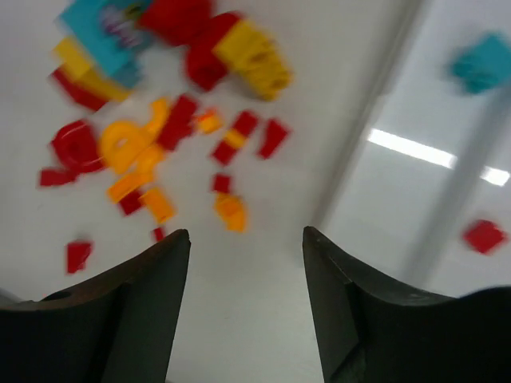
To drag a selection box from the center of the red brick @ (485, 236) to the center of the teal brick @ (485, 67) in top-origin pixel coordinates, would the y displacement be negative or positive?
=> negative
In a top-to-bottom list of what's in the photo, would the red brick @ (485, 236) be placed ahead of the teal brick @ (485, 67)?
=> no
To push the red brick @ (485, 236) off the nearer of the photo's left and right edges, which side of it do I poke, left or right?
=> left
